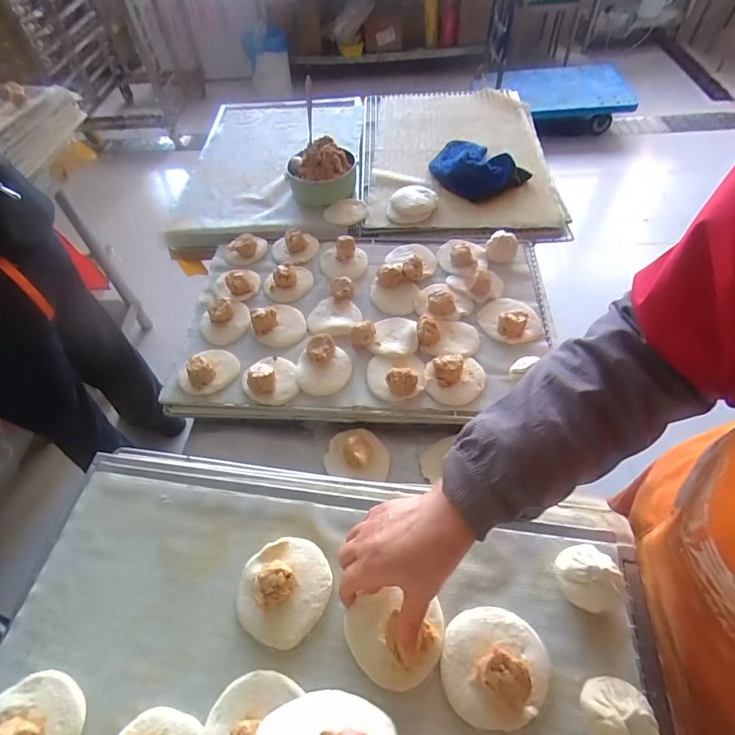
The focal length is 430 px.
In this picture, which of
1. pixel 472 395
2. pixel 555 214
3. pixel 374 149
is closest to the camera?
pixel 472 395

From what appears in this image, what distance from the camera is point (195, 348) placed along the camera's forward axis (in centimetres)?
71.9

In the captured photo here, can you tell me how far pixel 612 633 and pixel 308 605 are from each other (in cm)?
28.4

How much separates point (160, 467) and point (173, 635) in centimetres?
18.7

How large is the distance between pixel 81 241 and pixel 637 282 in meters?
1.806

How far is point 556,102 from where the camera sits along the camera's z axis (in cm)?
235.0

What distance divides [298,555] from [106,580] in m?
0.207

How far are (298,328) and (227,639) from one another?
449 mm

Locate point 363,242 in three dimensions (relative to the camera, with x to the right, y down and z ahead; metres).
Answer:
(-0.009, -0.247, 0.863)

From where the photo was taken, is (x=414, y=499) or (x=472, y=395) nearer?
(x=414, y=499)

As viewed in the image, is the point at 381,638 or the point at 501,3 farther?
the point at 501,3

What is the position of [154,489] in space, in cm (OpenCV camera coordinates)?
(-25.1, 14.4, 50.4)

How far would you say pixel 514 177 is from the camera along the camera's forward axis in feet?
2.991

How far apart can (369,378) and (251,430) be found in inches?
8.00

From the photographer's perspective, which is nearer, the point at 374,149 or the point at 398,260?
the point at 398,260

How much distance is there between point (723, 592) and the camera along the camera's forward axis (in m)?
0.282

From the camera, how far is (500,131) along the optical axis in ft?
3.402

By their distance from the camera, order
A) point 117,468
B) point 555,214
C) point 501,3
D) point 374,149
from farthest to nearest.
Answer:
point 501,3, point 374,149, point 555,214, point 117,468

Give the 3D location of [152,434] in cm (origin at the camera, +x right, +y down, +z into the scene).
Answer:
(-75.2, 23.1, 149.4)

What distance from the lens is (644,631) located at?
0.408 m

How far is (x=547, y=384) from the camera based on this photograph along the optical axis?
368 mm

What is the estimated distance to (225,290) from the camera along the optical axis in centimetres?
79.9

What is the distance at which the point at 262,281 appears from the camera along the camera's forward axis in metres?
0.813
